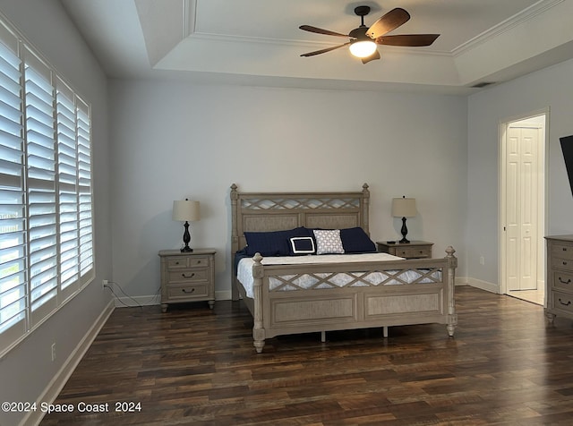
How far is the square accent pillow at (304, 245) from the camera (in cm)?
569.5
